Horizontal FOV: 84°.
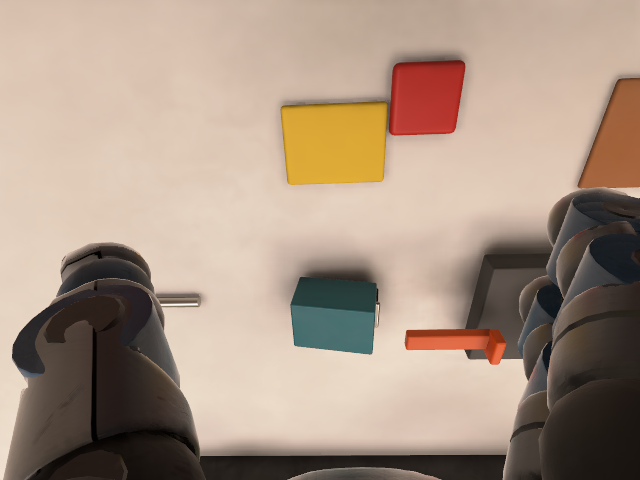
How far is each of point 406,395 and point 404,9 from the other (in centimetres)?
39.2

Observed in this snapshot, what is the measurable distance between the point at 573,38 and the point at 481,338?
0.221 m

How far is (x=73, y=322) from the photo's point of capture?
0.242 feet

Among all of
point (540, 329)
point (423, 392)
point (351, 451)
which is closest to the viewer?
point (540, 329)

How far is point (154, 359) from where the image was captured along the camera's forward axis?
0.256ft

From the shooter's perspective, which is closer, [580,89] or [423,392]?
[580,89]

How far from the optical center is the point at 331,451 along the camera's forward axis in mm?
492

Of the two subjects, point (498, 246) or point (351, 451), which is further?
point (351, 451)

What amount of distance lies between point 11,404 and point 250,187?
1.452 ft

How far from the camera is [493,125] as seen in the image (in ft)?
0.847

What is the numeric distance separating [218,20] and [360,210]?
0.549 ft

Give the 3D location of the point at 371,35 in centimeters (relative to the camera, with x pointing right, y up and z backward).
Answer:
(3.3, 13.3, -22.9)

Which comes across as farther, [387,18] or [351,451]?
[351,451]

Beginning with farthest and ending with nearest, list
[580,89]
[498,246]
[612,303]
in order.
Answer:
[498,246]
[580,89]
[612,303]

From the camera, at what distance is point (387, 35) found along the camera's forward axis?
9.02 inches

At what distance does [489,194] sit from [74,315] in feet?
0.949

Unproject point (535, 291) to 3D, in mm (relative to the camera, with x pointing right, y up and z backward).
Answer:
(69, -16, -112)

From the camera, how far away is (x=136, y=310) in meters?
0.078

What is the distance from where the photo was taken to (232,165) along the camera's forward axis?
27.6 cm

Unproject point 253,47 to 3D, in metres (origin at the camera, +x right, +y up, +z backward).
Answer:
(-0.044, 0.127, -0.234)

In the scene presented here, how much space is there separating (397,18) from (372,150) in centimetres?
8.4

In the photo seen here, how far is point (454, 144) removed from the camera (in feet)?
0.872

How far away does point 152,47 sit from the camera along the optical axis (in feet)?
0.769
